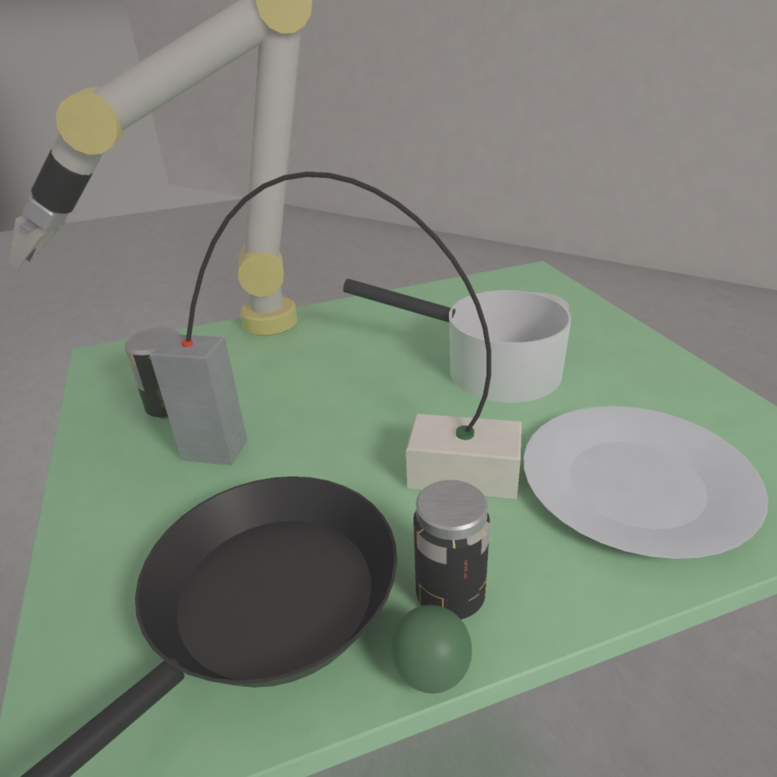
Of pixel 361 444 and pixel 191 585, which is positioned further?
pixel 361 444

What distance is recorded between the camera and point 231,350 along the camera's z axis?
3.310ft

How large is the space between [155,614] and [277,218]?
2.088 feet

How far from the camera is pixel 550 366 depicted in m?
0.83

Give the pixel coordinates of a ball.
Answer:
[431,649]

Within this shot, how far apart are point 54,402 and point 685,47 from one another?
316.7cm

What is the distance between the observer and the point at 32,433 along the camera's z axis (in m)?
2.29

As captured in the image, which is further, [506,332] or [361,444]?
[506,332]

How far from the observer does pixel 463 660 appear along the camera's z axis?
47.3 cm

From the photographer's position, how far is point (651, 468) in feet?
2.33

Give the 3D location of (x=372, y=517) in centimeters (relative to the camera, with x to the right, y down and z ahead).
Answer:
(-1.6, 13.1, 61.9)

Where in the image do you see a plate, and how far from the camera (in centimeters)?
(646,482), 69.1 centimeters

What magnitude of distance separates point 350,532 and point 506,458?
0.609 ft

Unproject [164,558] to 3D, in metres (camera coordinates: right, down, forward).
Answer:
(-0.219, 0.166, 0.592)

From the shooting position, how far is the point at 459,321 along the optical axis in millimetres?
920

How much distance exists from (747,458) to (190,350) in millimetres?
645

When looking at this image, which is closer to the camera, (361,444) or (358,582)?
(358,582)

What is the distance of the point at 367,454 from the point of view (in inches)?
30.08

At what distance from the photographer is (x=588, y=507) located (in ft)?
2.17
